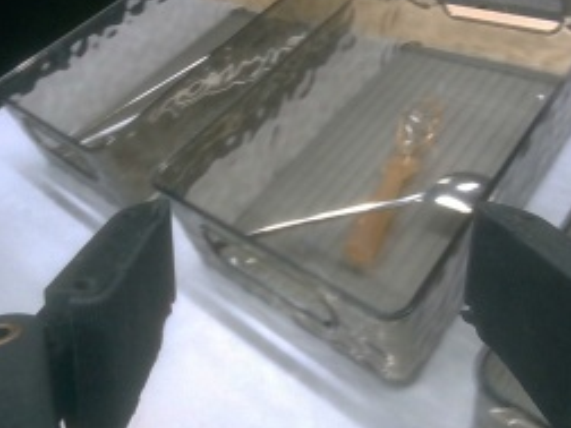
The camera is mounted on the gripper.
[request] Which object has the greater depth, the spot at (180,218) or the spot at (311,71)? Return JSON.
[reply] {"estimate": "spot at (311,71)"}
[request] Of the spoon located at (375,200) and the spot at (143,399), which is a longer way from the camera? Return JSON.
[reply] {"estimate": "spoon located at (375,200)"}
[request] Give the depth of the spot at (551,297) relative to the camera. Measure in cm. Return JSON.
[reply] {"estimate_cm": 7.3}
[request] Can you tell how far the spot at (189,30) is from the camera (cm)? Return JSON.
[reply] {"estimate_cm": 48.4}
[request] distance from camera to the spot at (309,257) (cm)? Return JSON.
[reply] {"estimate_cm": 29.7}
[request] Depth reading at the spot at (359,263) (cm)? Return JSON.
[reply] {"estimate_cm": 28.6}
